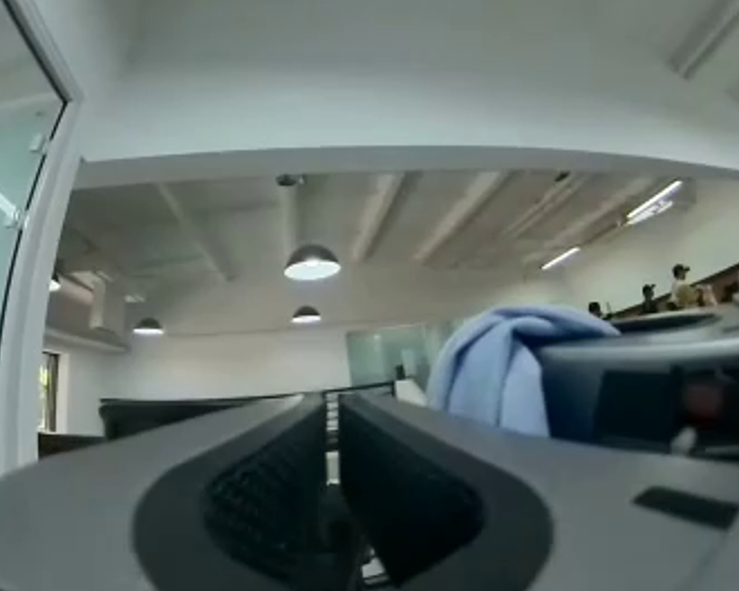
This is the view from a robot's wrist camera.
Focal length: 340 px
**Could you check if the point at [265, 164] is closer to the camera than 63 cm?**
no

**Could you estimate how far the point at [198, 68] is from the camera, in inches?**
54.5

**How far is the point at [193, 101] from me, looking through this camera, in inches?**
52.1

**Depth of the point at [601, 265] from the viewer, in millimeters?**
6734

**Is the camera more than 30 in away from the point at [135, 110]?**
yes

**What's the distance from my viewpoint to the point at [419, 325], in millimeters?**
6987

